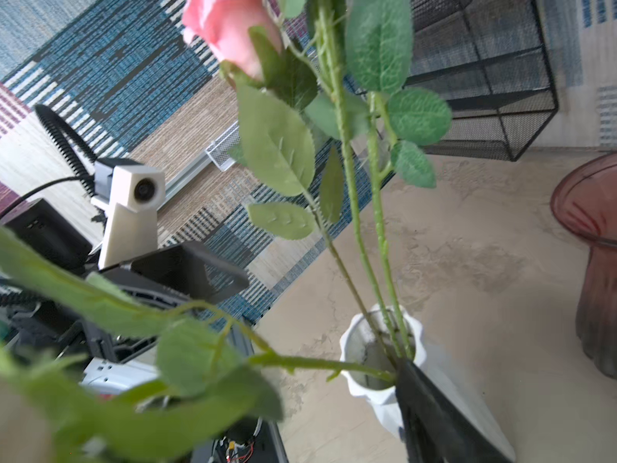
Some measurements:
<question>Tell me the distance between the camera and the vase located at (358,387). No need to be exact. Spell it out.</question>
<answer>Nineteen centimetres</answer>
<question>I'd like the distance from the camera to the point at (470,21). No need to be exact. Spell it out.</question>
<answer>Forty-eight centimetres</answer>
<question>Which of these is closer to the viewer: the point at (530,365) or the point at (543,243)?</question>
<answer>The point at (530,365)</answer>
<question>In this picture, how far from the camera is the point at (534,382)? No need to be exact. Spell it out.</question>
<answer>Thirty-two centimetres</answer>
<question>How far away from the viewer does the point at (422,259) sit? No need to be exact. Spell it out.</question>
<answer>Fifty-four centimetres</answer>
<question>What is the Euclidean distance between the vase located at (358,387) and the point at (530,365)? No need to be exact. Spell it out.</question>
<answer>Twenty-eight centimetres</answer>
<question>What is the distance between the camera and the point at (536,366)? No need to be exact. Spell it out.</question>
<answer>Thirty-three centimetres</answer>
